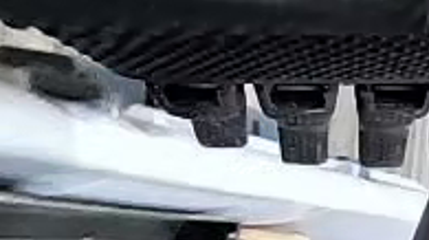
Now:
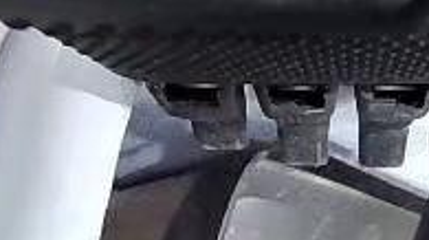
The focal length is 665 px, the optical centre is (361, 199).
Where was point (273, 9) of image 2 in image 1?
on the gripper
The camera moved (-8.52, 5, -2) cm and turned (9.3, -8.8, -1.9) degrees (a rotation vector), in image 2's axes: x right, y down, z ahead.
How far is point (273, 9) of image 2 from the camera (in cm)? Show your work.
In image 1: it moves with the camera, so can't triangulate
Depth by eye: about 6.7 cm
